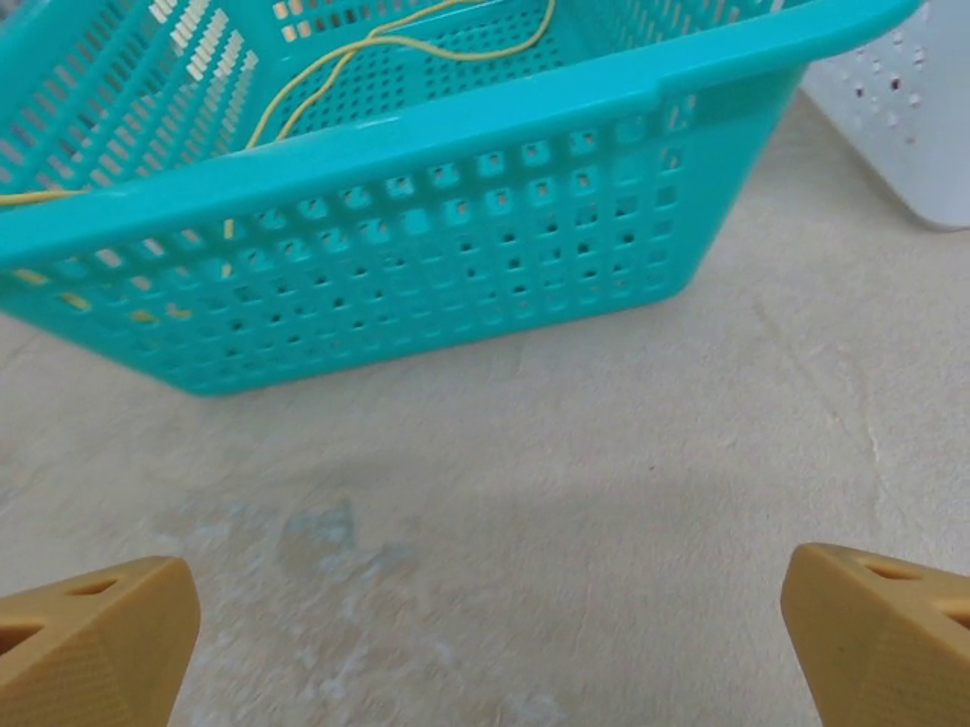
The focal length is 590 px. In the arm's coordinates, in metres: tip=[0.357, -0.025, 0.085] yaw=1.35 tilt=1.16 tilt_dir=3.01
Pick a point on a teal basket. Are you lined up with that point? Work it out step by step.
Teal basket: at (449, 203)
Spot straight below the gripper: (539, 674)
Offset right in the image ≈ -0.008 m
Offset up in the image ≈ 0.089 m
Image right, in the arm's axes = (cos(yaw), sin(yaw)) = (cos(1.35), sin(1.35)) = (0.219, 0.976)
Image up, in the arm's axes = (-sin(yaw), cos(yaw)) = (-0.976, 0.219)
Move = offset right × image right + offset up × image up = -0.008 × (0.219, 0.976) + 0.089 × (-0.976, 0.219) = (-0.089, 0.012) m
Target = tip + move = (0.357, -0.025) + (-0.089, 0.012) = (0.268, -0.013) m
Distance to move = √((-0.089)² + 0.012²) = 0.090 m
Lined up (within 0.02 m)? 0.090 ≥ 0.02, so no
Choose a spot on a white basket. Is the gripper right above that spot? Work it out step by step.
White basket: at (894, 94)
Spot straight below the gripper: (539, 674)
Offset right in the image ≈ 0.126 m
Offset up in the image ≈ 0.149 m
Image right, in the arm's axes = (cos(yaw), sin(yaw)) = (cos(1.35), sin(1.35)) = (0.219, 0.976)
Image up, in the arm's axes = (-sin(yaw), cos(yaw)) = (-0.976, 0.219)
Move = offset right × image right + offset up × image up = 0.126 × (0.219, 0.976) + 0.149 × (-0.976, 0.219) = (-0.118, 0.156) m
Target = tip + move = (0.357, -0.025) + (-0.118, 0.156) = (0.239, 0.131) m
Distance to move = √((-0.118)² + 0.156²) = 0.196 m
Lined up (within 0.02 m)? 0.196 ≥ 0.02, so no
